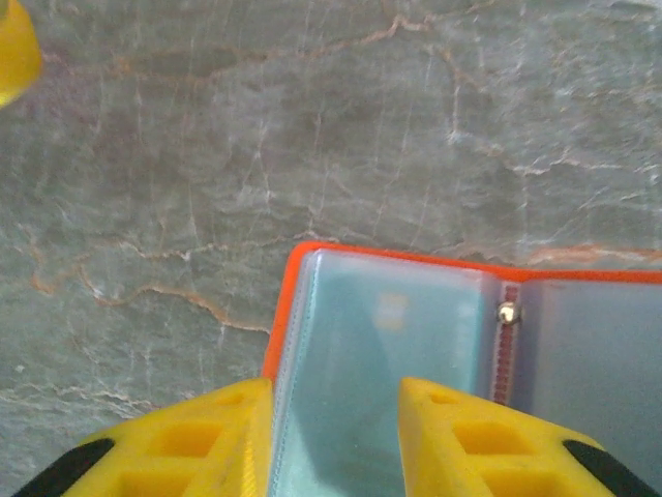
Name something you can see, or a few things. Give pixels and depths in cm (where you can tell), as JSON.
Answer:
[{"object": "grey table", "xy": [311, 136], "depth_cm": 15.5}, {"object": "holder", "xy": [579, 343]}]

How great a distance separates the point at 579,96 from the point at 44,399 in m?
0.224

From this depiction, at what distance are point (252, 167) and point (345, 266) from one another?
0.189 ft

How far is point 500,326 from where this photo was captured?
12.4 centimetres

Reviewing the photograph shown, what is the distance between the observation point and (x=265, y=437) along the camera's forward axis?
0.274 ft

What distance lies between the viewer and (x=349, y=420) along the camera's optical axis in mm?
122

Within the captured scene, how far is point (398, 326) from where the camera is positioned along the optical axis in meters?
0.123

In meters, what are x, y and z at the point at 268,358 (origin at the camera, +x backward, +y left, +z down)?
(-0.137, 0.023, 0.039)

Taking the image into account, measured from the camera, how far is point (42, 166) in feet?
0.584

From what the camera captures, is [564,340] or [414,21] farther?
[414,21]

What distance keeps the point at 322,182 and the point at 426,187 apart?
0.038 meters

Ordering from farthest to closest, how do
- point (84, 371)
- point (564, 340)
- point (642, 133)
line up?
1. point (84, 371)
2. point (642, 133)
3. point (564, 340)

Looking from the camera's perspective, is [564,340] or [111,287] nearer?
[564,340]

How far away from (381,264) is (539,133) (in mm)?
72

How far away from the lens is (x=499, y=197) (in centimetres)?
13.6

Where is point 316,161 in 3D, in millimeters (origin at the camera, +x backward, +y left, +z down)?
(-152, 7, -32)

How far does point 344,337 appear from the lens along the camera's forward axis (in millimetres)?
127

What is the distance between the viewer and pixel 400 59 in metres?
0.154
